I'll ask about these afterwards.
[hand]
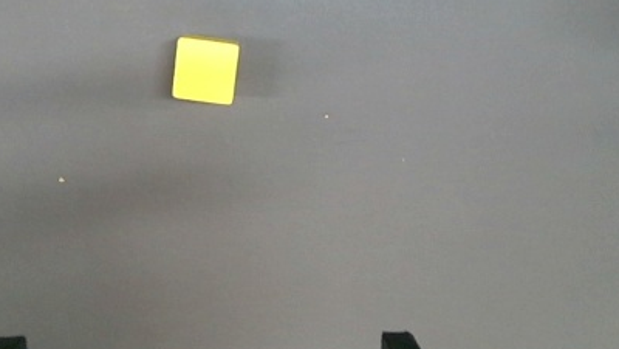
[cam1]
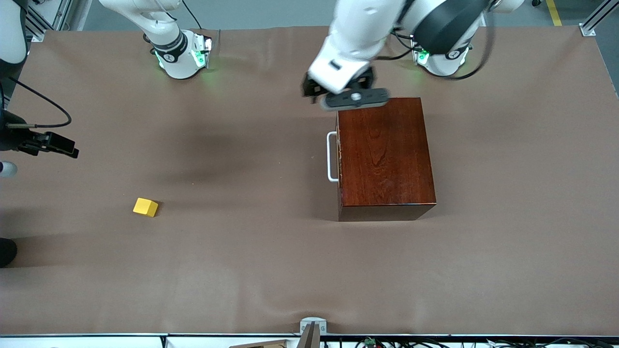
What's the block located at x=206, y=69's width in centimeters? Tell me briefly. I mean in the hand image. Around 5.1 cm, I'd say.
